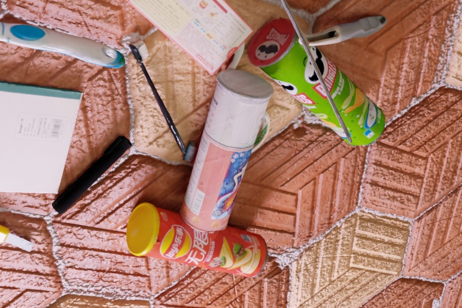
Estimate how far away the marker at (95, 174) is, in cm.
71.1
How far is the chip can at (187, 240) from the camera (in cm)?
79.9
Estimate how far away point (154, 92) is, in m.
0.689
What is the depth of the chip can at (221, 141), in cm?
71.6
